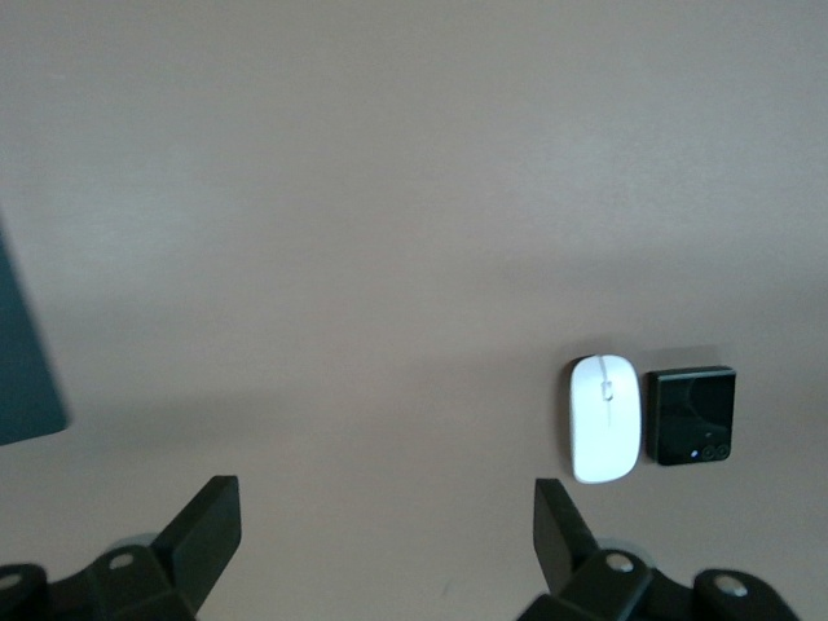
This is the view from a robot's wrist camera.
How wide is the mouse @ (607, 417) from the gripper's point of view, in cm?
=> 6.0 cm.
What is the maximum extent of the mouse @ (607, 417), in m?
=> 0.110 m.
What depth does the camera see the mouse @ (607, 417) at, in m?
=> 0.411 m.
